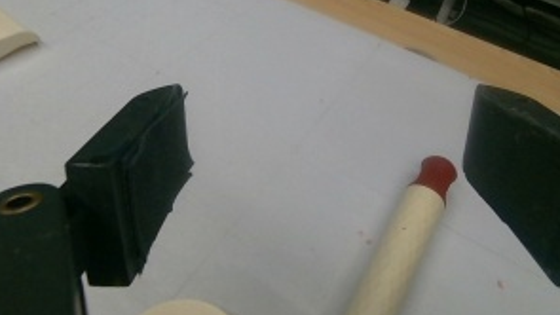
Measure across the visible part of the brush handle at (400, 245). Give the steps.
Physical size ≈ 2.1 cm
Opposite edges: (383, 237), (422, 256)
Apparent size = √((422 - 383)² + (256 - 237)²) = 43 px
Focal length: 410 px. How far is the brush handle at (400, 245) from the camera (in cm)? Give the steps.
Depth = focal length · physical size / apparent size = 410 · 2.1 / 43 = 20.0 cm
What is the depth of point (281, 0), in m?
0.396
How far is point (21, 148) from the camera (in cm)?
24.5
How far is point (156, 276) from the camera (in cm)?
20.1
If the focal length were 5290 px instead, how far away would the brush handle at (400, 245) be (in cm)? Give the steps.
Depth = focal length · physical size / apparent size = 5290 · 2.1 / 43 = 258.3 cm
